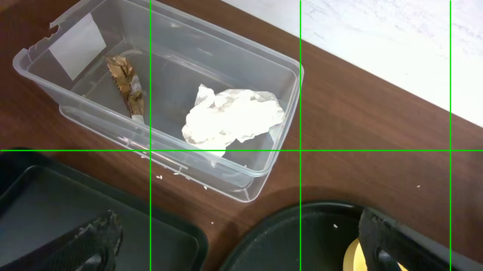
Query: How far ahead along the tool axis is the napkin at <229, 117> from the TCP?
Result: 257mm
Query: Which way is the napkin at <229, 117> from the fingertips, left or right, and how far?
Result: Left by 18mm
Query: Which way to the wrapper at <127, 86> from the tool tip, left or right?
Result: Left
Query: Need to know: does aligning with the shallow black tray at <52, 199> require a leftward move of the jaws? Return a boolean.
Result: True
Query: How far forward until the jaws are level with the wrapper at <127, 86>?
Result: 304mm
